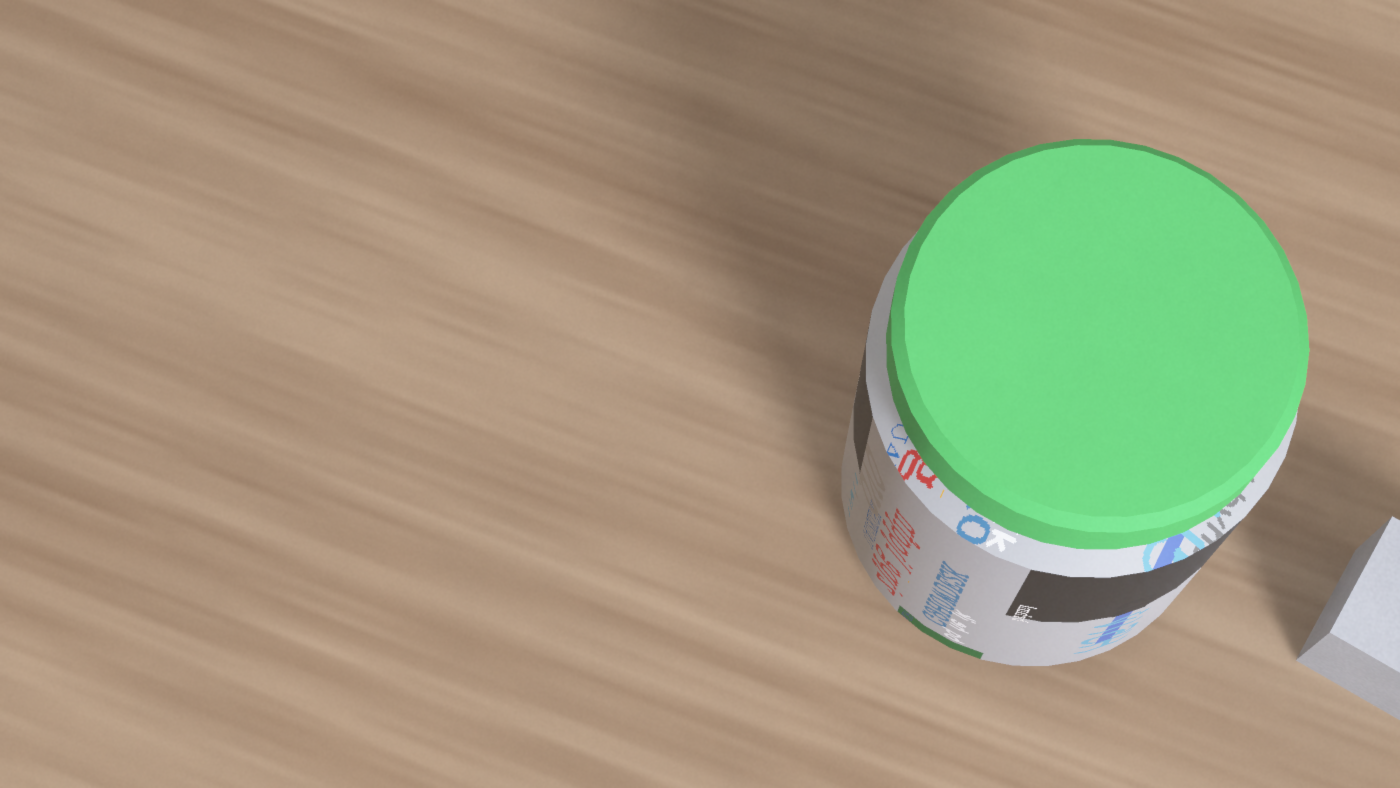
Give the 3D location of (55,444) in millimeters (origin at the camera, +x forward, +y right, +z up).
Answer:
(469, -130, -10)

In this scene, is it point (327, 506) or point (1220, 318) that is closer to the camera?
point (1220, 318)

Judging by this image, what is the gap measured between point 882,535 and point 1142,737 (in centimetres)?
7.2

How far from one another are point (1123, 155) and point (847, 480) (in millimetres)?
94

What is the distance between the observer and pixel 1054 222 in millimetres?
376

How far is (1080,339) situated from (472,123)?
170 mm

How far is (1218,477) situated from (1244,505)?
21 mm

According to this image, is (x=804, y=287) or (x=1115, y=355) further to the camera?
(x=804, y=287)

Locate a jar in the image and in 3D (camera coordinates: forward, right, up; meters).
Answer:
(1069, 399), at (0.367, 0.058, -0.001)

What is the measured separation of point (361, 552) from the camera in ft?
1.517

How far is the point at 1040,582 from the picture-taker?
386 millimetres

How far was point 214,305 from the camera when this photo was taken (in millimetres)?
479

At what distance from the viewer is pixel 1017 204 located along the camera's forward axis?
377mm

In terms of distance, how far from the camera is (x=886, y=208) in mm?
485

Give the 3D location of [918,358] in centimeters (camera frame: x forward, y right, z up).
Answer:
(36.9, 3.5, 0.6)

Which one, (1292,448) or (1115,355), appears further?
(1292,448)

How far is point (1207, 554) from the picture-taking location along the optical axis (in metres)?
0.395

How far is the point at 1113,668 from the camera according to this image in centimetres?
45.5
